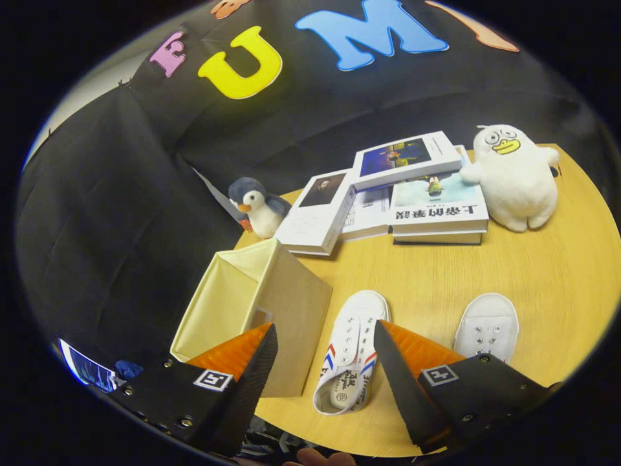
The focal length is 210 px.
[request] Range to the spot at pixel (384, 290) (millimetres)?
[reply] 323 millimeters
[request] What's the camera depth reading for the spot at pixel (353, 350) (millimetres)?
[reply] 228 millimeters
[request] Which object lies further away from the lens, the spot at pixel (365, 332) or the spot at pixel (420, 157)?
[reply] The spot at pixel (420, 157)
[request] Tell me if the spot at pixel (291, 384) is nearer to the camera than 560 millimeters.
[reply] Yes
